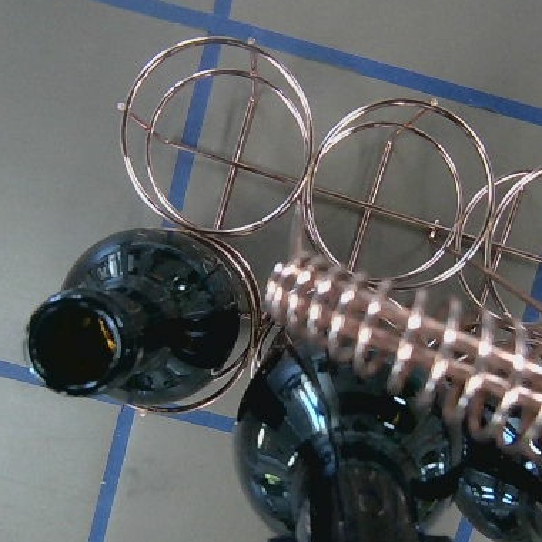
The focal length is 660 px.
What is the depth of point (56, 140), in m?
0.402
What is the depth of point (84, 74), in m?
0.397
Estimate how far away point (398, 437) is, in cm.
18.2
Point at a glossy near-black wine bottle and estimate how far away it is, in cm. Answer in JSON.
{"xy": [139, 328], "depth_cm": 17.4}
